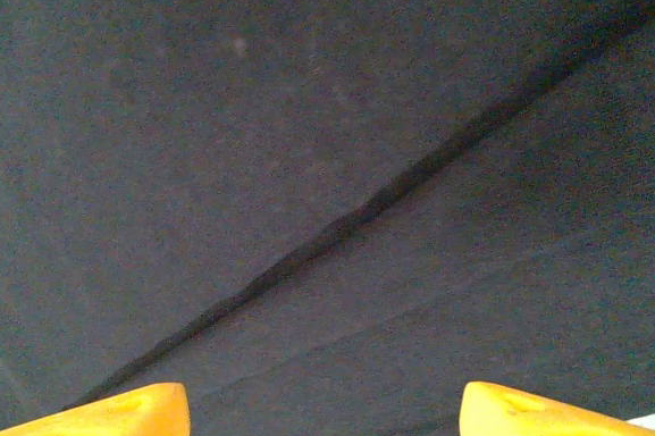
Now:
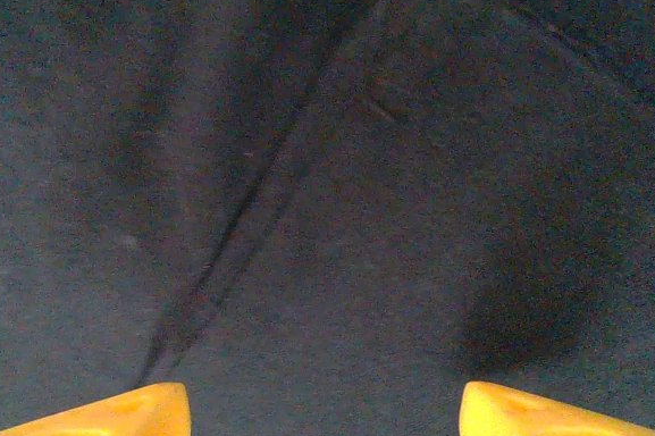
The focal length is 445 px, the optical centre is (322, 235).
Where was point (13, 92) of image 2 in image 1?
out of view
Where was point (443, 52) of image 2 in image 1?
out of view
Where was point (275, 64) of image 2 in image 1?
out of view
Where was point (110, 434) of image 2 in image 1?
on the gripper
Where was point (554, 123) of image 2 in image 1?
out of view
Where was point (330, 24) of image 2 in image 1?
out of view
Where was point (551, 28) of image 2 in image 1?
out of view
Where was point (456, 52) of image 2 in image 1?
out of view
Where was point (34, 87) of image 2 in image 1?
out of view
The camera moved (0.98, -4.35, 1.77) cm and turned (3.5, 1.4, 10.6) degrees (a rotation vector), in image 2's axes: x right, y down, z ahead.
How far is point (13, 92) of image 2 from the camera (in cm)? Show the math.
Match in image 1: out of view, so can't triangulate
Estimated depth ≈ 9.2 cm
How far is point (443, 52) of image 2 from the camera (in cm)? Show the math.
Match in image 1: out of view, so can't triangulate
Estimated depth ≈ 7.1 cm
